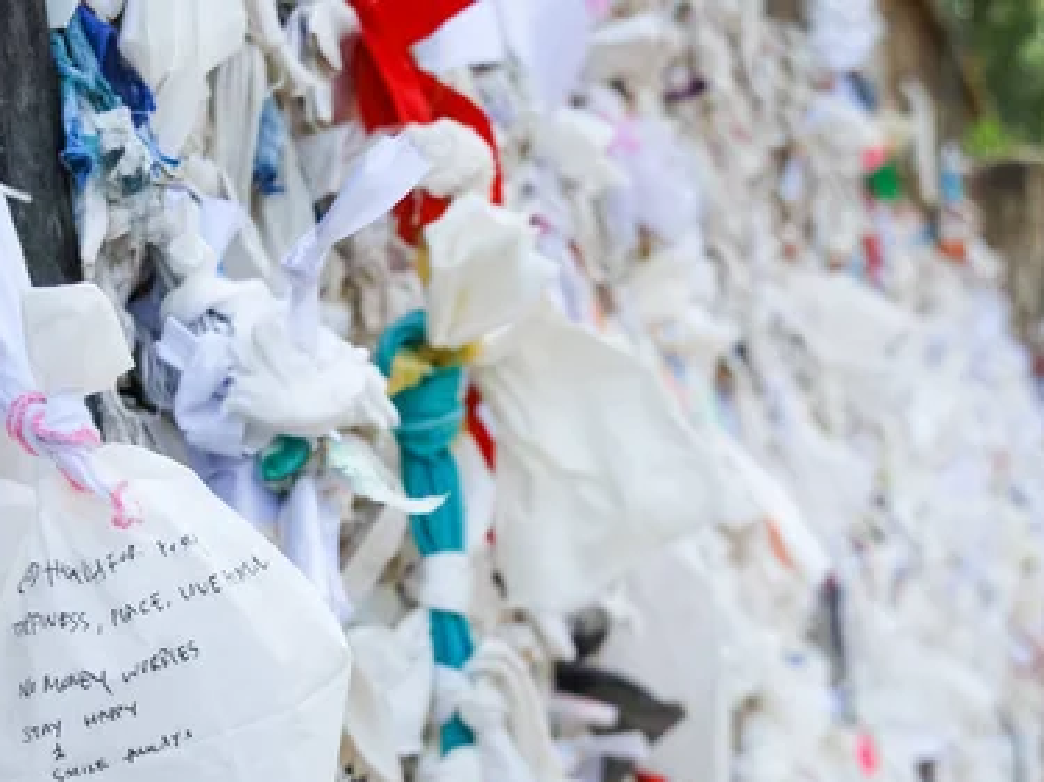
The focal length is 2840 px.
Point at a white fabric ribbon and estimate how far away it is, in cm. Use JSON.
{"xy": [343, 224], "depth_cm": 102.0}
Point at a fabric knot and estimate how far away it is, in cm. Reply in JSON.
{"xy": [68, 446], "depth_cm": 90.9}
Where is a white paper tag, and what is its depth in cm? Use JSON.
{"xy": [148, 691], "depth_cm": 90.9}
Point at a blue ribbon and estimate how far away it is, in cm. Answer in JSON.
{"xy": [452, 630], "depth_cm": 121.9}
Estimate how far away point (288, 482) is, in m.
1.06
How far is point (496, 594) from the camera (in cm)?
130.2
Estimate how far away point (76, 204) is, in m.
0.99
